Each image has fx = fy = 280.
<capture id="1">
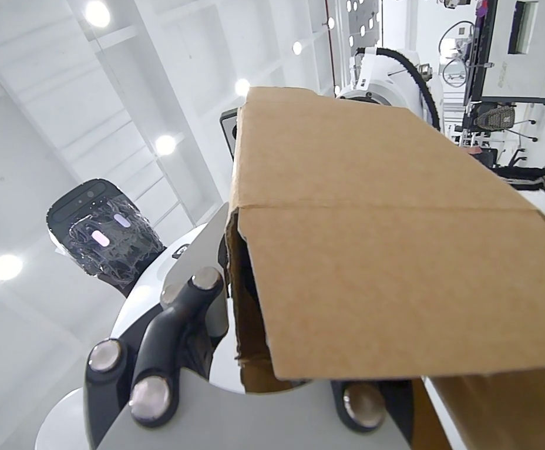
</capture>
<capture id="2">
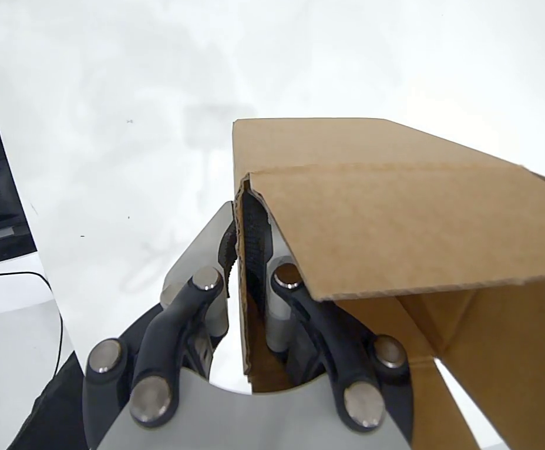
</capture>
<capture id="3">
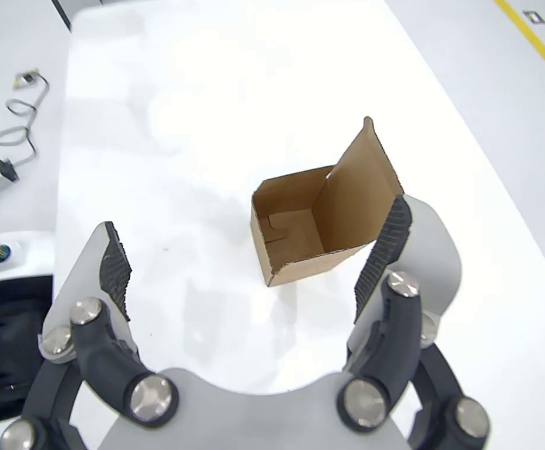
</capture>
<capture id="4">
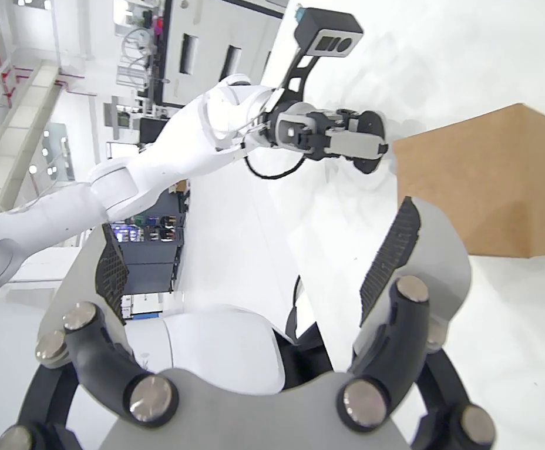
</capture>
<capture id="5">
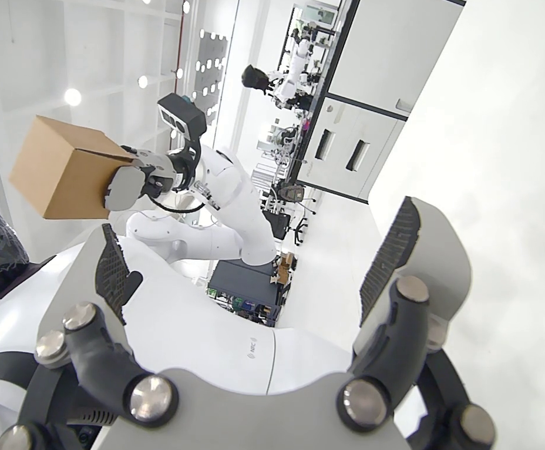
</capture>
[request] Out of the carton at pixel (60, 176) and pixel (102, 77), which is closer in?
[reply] Going with the carton at pixel (60, 176).
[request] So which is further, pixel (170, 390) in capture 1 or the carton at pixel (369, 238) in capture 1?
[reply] The carton at pixel (369, 238) in capture 1 is the farther one.
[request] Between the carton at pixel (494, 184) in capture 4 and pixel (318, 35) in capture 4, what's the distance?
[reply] roughly 0.7 feet
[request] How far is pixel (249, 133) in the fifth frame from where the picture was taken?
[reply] I'd estimate 20.1 feet.
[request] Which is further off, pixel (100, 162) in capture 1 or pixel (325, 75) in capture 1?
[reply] I think pixel (325, 75) in capture 1.
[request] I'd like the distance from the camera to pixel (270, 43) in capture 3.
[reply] It's about 1.6 feet away.
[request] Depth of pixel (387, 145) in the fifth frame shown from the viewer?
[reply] It's 3.6 feet away.
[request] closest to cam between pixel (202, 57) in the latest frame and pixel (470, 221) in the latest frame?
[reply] Pretty sure it's pixel (470, 221) in the latest frame.
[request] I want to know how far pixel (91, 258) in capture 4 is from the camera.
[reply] Somewhere near 0.3 feet.
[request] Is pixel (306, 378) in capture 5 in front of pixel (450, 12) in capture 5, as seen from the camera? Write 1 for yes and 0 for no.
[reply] 1
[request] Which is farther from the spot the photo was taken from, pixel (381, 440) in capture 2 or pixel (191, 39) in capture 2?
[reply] That's pixel (191, 39) in capture 2.
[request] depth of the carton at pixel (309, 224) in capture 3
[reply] About 1.2 feet.
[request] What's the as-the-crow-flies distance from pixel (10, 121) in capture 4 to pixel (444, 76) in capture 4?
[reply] 21.8 feet
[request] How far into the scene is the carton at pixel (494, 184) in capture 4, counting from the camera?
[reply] Depth: 0.5 feet.
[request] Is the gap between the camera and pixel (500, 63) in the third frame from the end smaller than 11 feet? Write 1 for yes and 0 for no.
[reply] 1
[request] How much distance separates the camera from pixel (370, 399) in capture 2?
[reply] The camera is 0.2 feet from pixel (370, 399) in capture 2.
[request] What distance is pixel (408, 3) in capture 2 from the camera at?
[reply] 0.8 feet, roughly.
